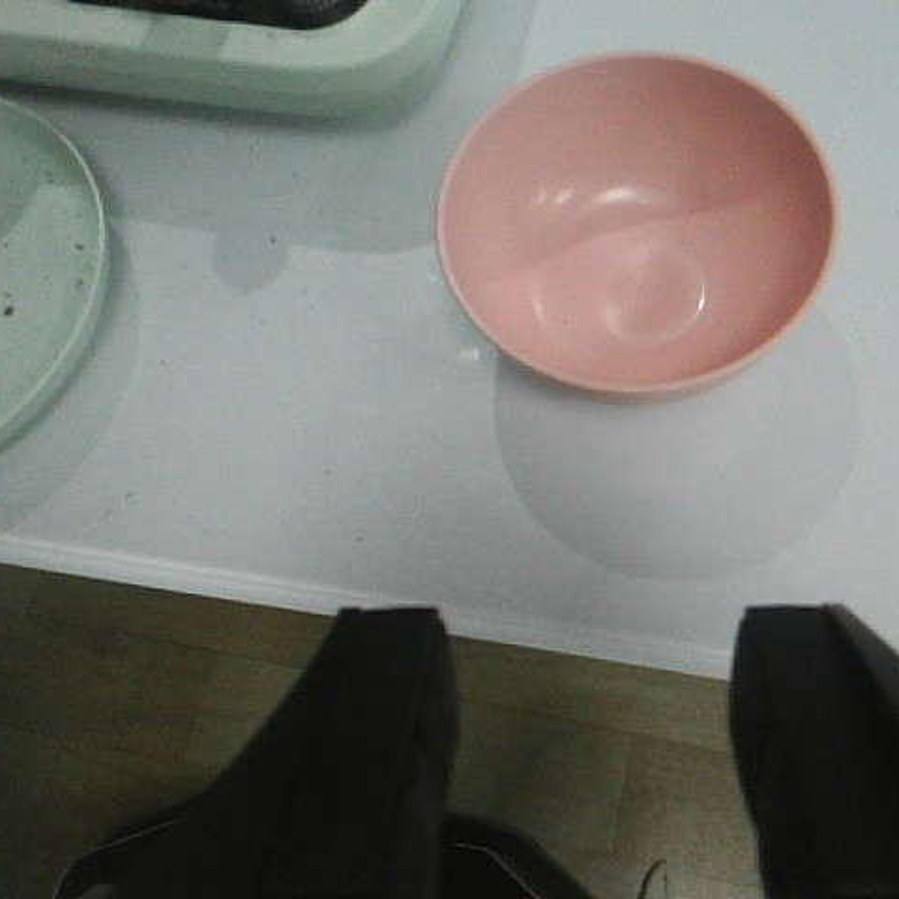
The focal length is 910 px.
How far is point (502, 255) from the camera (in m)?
0.355
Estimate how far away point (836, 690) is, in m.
0.094
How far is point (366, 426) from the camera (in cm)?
34.4
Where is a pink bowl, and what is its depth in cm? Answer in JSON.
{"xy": [637, 216], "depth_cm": 36.3}
